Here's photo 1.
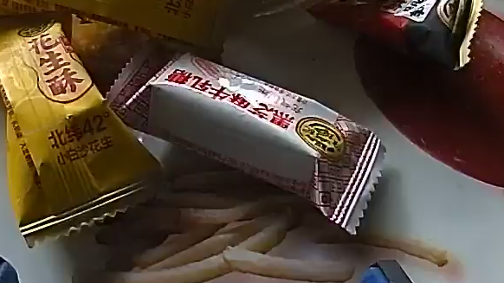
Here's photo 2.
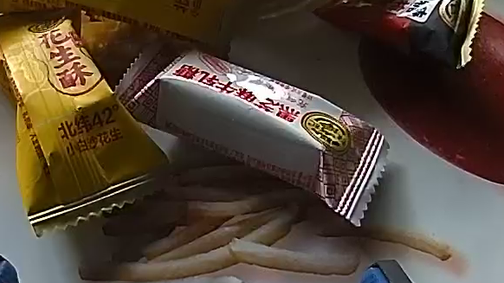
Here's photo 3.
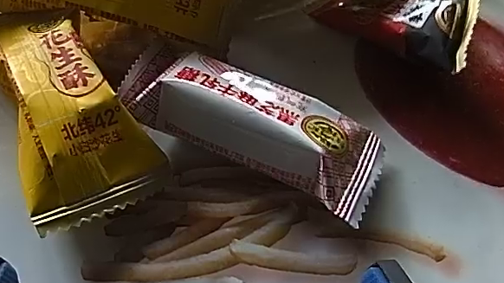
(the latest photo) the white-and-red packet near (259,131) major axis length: 0.06 m
